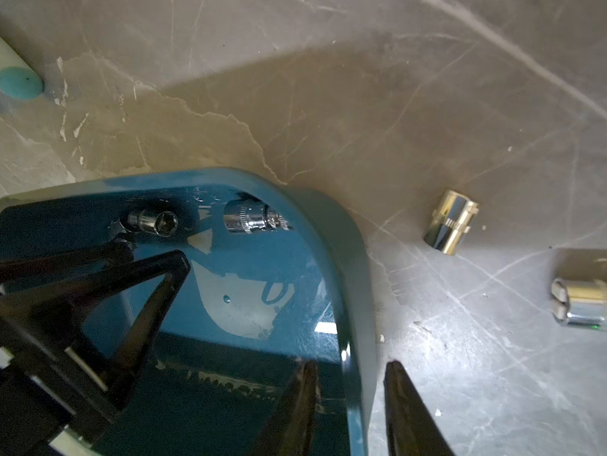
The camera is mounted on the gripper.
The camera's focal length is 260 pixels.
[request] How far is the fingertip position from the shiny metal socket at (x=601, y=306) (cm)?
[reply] The gap is 10.5 cm.
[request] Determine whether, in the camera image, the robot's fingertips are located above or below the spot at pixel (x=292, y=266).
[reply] The robot's fingertips appear below the spot at pixel (x=292, y=266) in the camera image.
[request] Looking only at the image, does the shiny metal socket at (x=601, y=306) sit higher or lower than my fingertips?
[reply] The shiny metal socket at (x=601, y=306) is higher in the image.
